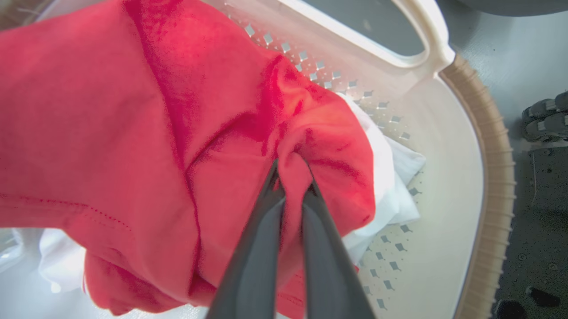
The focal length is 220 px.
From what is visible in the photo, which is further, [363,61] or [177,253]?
[363,61]

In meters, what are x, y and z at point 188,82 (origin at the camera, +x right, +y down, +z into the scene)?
(-0.052, -0.037, 0.115)

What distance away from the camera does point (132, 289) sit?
4.39 inches

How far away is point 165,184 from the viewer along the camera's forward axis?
103mm

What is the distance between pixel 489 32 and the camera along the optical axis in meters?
0.30

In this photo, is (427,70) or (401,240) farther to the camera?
(401,240)

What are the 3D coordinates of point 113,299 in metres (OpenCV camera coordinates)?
(-0.092, 0.080, 0.110)

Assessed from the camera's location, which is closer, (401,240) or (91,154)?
(91,154)

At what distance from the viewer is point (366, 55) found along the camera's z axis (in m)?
0.12

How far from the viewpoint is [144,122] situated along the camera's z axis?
4.03 inches

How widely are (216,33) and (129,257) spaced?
0.410 ft

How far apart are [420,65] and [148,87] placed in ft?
0.45

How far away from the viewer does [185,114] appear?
11.5cm

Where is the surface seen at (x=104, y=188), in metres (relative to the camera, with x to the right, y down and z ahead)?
(-0.088, 0.018, 0.102)

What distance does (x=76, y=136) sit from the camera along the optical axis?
0.311 ft

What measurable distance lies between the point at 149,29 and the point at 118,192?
8.4cm

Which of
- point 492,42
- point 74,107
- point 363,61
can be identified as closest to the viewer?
point 74,107

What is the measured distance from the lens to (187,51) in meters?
0.11

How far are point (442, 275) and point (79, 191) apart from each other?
186 millimetres

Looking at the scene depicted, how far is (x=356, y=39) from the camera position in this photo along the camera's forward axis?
113 mm

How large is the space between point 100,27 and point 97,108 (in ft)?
0.12

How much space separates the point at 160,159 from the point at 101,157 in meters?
0.03

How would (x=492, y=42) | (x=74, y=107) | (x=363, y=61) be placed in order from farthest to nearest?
(x=492, y=42) → (x=363, y=61) → (x=74, y=107)
